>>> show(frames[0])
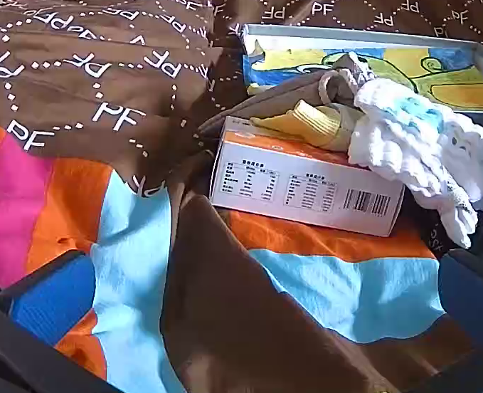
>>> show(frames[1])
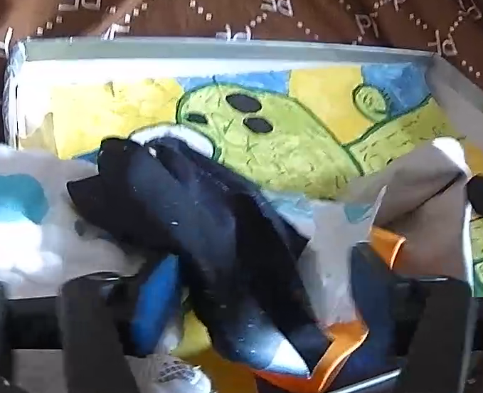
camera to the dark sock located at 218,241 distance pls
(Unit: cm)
16
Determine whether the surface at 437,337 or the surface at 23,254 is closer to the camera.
surface at 437,337
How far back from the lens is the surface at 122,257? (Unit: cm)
16
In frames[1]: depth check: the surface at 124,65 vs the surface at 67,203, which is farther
surface at 124,65
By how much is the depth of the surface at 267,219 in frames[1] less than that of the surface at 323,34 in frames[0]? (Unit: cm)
51
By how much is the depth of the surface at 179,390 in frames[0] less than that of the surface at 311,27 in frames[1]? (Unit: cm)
19
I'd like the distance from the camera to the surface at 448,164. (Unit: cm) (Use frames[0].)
35
